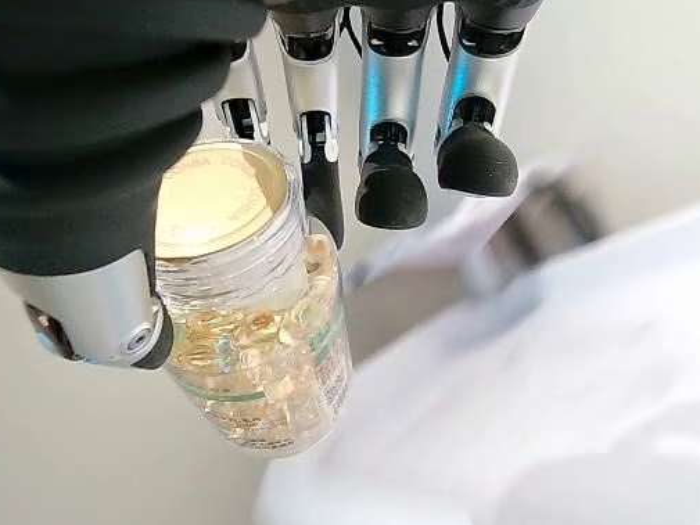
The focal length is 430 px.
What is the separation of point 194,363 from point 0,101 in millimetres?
79

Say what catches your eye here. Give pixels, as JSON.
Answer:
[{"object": "gold lid", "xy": [215, 198]}]

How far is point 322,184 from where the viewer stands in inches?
5.15

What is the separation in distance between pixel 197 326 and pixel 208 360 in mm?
11

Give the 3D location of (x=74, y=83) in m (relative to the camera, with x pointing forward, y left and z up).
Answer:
(0.037, 0.024, 0.016)

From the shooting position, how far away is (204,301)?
3.76 inches

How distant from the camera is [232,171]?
0.328ft

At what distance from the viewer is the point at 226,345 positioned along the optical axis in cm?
10.3

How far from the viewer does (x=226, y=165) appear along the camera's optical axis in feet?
0.331

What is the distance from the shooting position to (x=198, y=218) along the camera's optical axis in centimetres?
9.3

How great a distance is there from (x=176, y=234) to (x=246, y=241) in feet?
0.048

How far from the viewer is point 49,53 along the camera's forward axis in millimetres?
35

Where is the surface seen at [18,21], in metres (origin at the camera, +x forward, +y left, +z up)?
(0.033, 0.026, 0.019)

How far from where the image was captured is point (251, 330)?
10.3cm
